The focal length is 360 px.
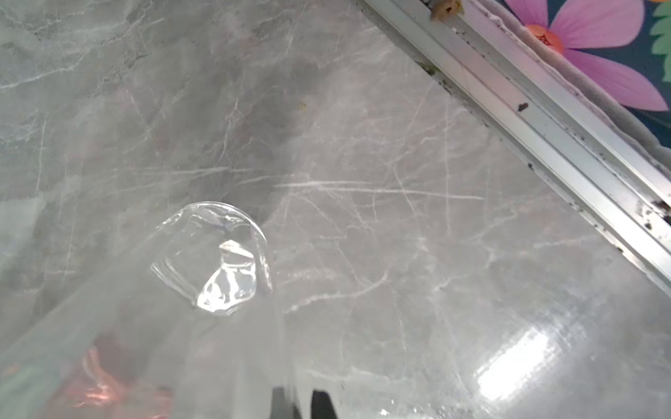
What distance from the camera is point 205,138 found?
0.219m

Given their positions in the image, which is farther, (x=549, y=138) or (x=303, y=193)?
(x=549, y=138)

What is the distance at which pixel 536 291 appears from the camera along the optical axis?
0.209 m

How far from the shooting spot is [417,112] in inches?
8.13

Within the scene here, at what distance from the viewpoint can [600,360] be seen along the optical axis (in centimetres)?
21.0

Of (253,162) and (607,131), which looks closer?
(253,162)

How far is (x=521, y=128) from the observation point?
0.246m

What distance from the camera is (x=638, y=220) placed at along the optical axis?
24.7 centimetres

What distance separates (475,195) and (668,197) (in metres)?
0.133

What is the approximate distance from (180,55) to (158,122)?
0.139ft

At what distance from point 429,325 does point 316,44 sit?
0.545 feet

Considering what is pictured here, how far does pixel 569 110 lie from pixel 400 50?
12.1 cm

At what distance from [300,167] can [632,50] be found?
0.599 ft

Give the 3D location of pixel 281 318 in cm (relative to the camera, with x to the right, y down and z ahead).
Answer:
(-3.5, 6.5, 22.5)

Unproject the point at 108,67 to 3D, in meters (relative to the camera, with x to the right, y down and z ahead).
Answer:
(-0.151, -0.088, 0.220)

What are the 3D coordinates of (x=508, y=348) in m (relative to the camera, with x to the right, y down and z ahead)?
(0.095, 0.073, 0.213)

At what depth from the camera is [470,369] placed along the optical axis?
21.6 cm

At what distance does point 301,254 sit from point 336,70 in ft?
0.341

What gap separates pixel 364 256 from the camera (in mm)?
216

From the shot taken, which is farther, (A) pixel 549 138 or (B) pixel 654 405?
(A) pixel 549 138

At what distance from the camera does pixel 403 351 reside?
21.9 cm
